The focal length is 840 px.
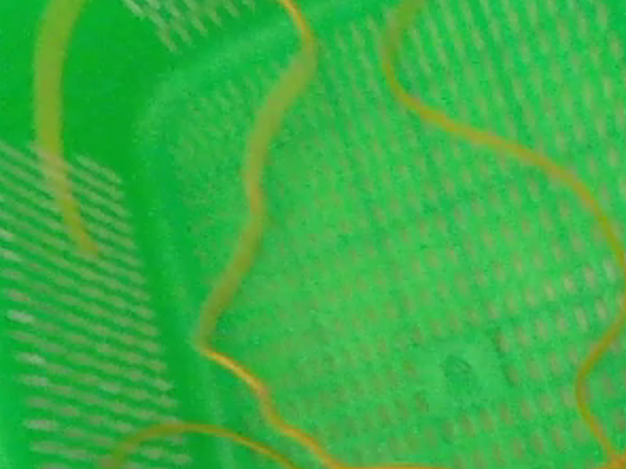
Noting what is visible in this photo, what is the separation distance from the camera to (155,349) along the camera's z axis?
0.310 meters

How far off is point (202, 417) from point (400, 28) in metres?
0.161

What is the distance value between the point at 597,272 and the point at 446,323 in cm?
5.1

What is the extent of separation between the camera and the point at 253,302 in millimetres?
316

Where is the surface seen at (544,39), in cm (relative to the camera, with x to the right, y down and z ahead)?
(7.8, -6.6, 29.6)

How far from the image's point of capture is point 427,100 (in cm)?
30.7

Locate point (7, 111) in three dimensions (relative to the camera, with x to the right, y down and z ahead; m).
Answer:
(-0.107, -0.043, 0.288)

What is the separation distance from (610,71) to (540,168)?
38mm

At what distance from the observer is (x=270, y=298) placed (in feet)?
1.031

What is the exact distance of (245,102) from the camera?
1.092 ft

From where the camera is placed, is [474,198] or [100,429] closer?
[100,429]

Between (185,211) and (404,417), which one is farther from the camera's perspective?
(185,211)

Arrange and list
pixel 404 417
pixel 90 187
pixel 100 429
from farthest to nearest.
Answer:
pixel 90 187, pixel 404 417, pixel 100 429

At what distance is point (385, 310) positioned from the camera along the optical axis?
11.77 inches

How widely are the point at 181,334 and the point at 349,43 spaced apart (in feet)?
0.417

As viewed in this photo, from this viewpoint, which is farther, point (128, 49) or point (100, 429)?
point (128, 49)

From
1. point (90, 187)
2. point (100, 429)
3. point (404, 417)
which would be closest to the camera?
point (100, 429)

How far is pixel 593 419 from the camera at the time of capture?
0.875 feet

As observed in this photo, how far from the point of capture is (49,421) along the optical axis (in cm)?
25.4

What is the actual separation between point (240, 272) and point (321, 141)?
5.8 cm

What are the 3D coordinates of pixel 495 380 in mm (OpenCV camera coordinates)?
(61, 49, 282)

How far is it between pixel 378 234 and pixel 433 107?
0.049 metres

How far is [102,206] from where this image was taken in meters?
0.316
